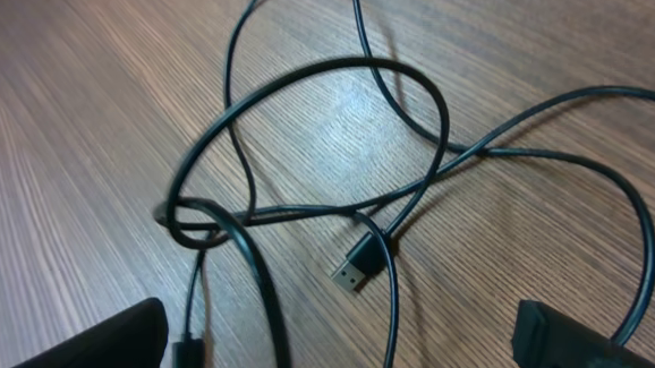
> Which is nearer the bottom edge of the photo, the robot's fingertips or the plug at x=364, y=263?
The robot's fingertips are closer to the bottom edge than the plug at x=364, y=263.
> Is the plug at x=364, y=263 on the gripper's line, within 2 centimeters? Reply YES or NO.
NO.
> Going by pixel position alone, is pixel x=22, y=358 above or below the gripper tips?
Pixel x=22, y=358 appears below the gripper tips in the picture.
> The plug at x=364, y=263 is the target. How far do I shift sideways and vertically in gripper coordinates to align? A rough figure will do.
1 centimeter to the right, 4 centimeters down.
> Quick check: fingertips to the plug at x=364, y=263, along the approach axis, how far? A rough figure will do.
~7 centimeters.
